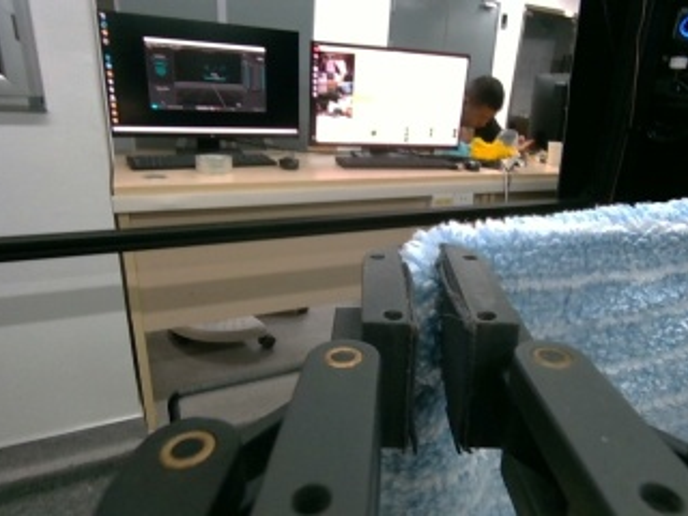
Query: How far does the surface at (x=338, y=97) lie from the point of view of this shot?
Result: The camera is 1.650m from the surface at (x=338, y=97).
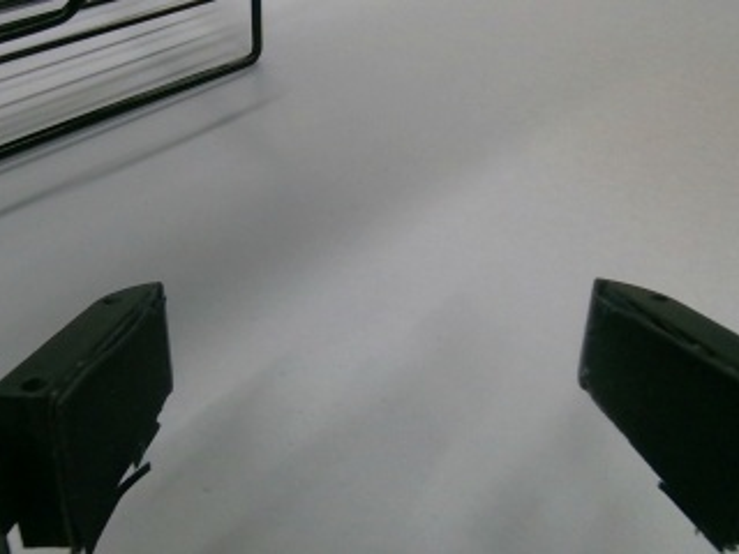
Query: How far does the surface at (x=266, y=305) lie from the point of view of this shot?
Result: The camera is 0.137m from the surface at (x=266, y=305).
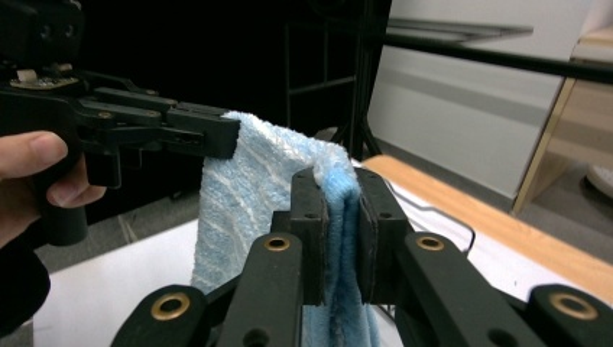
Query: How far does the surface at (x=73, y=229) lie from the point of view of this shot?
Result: The camera is 0.216m from the surface at (x=73, y=229).
